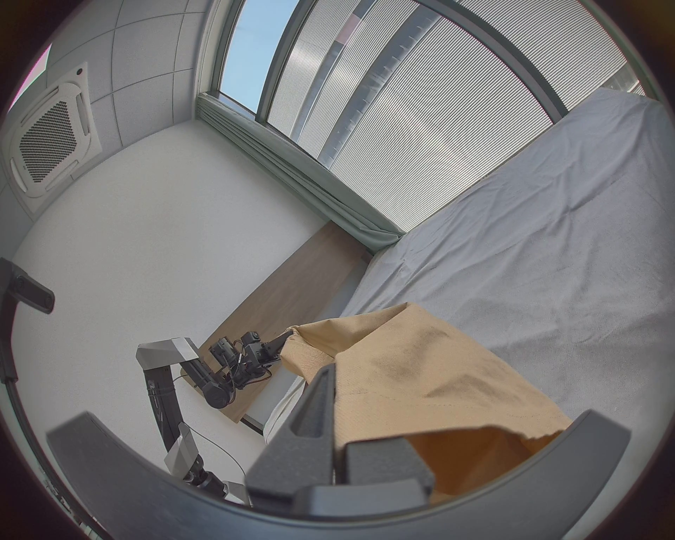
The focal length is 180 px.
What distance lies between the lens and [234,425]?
656 millimetres

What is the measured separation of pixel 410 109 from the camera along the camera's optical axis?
0.809 meters

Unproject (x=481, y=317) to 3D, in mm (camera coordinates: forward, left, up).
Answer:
(315, -305, -100)

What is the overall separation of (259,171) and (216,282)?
106.6cm

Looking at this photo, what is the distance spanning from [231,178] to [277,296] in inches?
42.77

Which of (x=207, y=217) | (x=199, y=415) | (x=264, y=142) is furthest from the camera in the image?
(x=264, y=142)

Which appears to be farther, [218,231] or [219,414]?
[218,231]

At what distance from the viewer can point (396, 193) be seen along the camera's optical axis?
1193 mm

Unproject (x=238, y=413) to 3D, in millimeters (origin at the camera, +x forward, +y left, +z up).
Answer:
(695, 492, -712)

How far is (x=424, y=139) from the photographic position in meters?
0.887

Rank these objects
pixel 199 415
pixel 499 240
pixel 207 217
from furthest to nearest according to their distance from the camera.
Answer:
pixel 207 217, pixel 199 415, pixel 499 240

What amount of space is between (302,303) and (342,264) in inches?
17.27

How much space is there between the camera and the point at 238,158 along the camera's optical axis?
1.405 m

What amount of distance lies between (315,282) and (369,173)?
86.0cm

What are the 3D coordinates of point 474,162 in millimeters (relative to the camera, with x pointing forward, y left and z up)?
(814, -806, 632)

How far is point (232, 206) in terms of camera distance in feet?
3.949

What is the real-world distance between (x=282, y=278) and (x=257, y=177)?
37.94 inches

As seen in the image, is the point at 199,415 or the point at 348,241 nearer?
the point at 199,415

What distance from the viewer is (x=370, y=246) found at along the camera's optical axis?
4.624 ft

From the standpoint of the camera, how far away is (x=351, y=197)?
1.269m

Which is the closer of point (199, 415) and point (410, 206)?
point (199, 415)

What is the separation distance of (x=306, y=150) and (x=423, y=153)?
900mm

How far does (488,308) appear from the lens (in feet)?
1.039
